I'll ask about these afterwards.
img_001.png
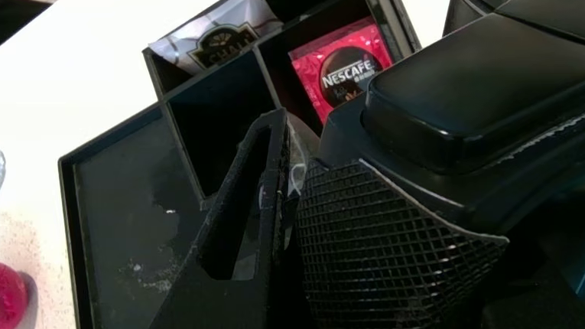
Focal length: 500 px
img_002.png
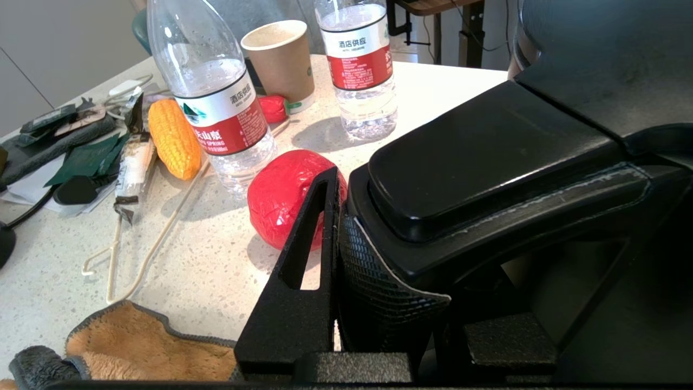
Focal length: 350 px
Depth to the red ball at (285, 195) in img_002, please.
Roughly 25.3 cm
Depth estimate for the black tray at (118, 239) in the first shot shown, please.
Roughly 46.4 cm
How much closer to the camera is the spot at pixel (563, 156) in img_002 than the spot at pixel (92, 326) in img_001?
38.1 cm
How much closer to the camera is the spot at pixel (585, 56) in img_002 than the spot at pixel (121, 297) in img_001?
35.5 cm
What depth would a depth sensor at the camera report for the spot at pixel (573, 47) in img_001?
Roughly 8.9 cm
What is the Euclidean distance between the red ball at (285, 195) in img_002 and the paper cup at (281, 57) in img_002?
Roughly 22.8 cm
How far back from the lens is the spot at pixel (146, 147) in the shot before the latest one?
Roughly 47.3 cm
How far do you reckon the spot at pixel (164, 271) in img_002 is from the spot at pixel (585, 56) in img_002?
Roughly 32.6 cm
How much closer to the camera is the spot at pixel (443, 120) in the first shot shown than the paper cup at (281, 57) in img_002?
33.1 cm
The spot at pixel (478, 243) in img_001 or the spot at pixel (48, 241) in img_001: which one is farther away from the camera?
The spot at pixel (48, 241) in img_001
